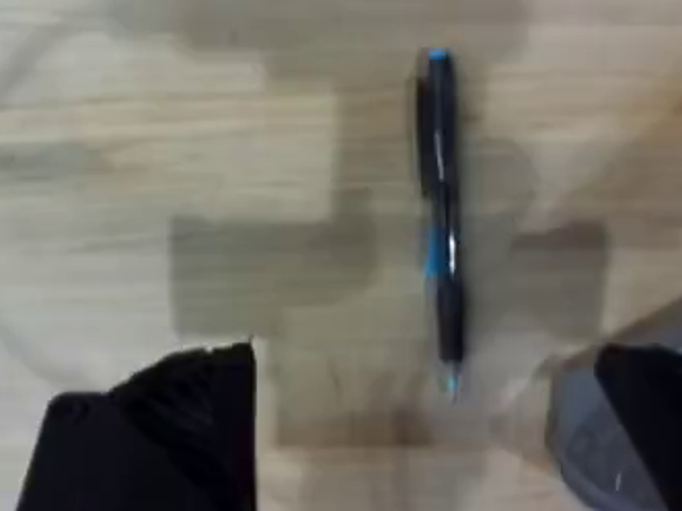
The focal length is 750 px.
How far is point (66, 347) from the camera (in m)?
0.337
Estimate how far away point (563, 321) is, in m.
0.331
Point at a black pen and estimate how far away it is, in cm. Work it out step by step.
Position in the image: (436, 76)
Edges: (433, 50), (448, 390)
Apparent size = √((448 − 433)² + (390 − 50)²) = 340 px
Real size ≈ 14.6 cm
Distance = focal length × real size / apparent size = 750 × 14.6 / 340 = 32.2 cm
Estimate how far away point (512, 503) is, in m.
0.349
